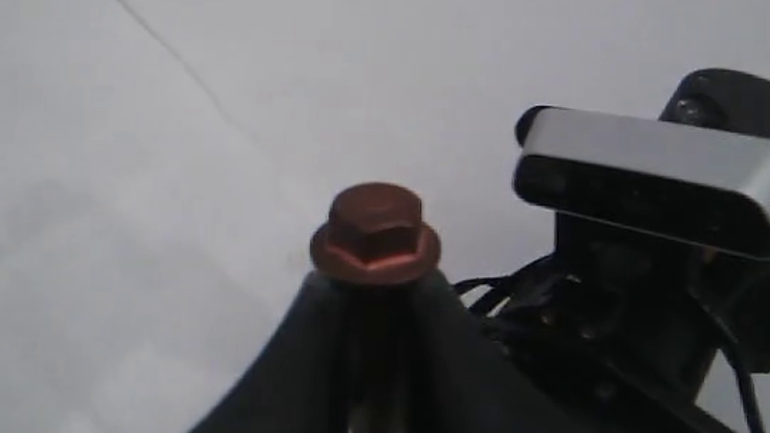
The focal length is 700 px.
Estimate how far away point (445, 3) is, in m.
0.62
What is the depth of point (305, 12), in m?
0.67
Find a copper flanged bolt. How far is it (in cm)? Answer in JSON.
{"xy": [375, 240], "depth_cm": 9.9}
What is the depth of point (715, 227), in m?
0.19
